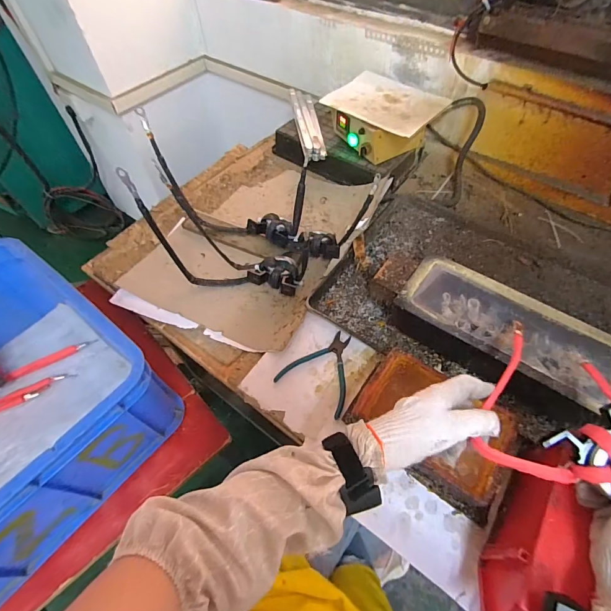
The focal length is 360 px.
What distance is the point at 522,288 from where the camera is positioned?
679 millimetres

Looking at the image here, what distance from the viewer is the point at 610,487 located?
33.5cm

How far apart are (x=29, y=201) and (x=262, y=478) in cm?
212.8

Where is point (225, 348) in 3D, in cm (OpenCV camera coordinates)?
(-14.7, 8.0, 67.1)

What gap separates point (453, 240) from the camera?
0.768 meters

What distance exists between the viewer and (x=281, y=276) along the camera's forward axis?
708 millimetres

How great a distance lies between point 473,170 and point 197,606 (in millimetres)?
1000

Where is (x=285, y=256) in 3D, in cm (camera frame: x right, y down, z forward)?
(-4.1, -10.6, 76.4)

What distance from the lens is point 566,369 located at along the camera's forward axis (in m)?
0.504

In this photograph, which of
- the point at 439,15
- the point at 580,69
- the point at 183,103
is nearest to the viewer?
the point at 580,69

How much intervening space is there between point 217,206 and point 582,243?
0.866 meters

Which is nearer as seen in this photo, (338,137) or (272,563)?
(272,563)

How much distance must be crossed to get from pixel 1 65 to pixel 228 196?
130.4cm

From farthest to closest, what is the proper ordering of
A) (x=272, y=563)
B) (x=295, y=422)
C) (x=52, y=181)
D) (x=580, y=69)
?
1. (x=52, y=181)
2. (x=580, y=69)
3. (x=295, y=422)
4. (x=272, y=563)

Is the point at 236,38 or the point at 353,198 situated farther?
the point at 236,38

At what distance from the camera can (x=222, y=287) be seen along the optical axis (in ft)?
2.498

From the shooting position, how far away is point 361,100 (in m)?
0.848

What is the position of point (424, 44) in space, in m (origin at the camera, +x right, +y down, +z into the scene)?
(0.285, -0.624, 0.828)

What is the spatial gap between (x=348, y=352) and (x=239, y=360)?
199mm

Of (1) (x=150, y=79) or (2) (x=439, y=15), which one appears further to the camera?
(1) (x=150, y=79)

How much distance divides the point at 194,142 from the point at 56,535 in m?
1.440

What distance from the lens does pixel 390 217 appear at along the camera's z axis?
81.4 centimetres

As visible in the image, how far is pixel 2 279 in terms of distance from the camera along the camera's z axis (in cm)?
69.2
